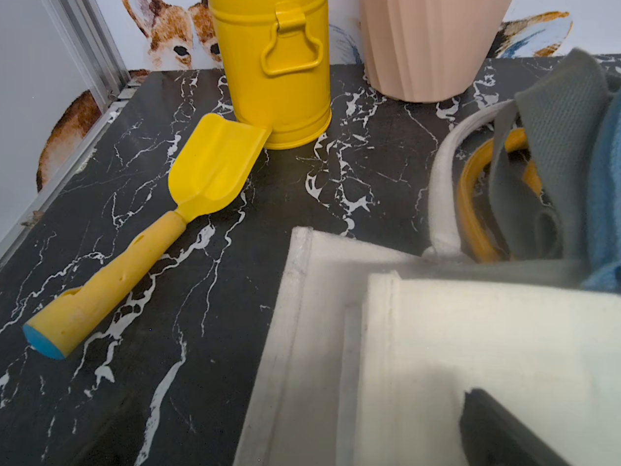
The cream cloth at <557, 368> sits 10.3 cm from the camera.
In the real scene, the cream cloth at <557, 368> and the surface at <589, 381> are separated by 0.9 cm, point to point.
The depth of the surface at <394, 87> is 30.4 cm.
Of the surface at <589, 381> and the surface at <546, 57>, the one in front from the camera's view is the surface at <589, 381>.
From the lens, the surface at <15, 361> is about 18.6 cm away.
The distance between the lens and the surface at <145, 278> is 21.4 cm.
